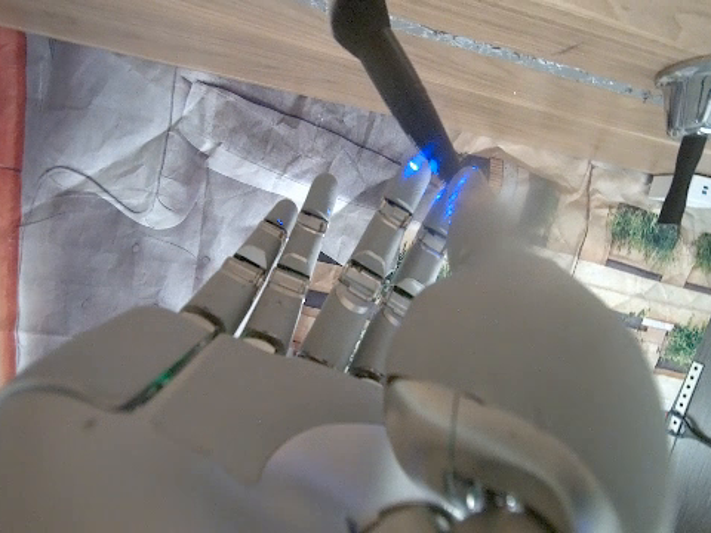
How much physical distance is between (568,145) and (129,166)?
72.2 cm

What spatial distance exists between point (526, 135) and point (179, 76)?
559 millimetres

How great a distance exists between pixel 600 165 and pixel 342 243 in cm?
55.2

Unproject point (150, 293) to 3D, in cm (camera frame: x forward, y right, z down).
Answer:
(51.6, -33.4, 4.1)

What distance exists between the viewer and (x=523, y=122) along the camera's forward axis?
0.52 meters

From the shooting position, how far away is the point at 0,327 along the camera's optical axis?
18.66 inches

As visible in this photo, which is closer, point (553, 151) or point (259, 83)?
point (259, 83)

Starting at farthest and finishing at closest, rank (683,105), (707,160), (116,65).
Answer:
(707,160) > (116,65) > (683,105)

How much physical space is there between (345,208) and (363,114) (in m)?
0.15

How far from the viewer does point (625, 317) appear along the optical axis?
793 millimetres

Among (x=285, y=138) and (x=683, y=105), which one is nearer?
(x=683, y=105)

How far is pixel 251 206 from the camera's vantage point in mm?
536

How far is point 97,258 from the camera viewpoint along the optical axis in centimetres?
49.1

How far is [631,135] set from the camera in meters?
0.51

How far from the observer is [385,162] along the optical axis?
59.3cm

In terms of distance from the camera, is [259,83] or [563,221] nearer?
[259,83]

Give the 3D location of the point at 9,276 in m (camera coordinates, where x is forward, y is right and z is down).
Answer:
(0.467, -0.520, 0.013)

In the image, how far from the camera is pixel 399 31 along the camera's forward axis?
1.013ft

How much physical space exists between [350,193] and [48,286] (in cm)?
49.8

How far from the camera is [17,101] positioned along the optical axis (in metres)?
0.44

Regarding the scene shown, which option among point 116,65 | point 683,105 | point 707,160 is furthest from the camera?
point 707,160

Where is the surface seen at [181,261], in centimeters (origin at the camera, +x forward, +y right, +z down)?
(52.1, -28.4, -0.8)

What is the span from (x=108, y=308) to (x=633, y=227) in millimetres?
1033
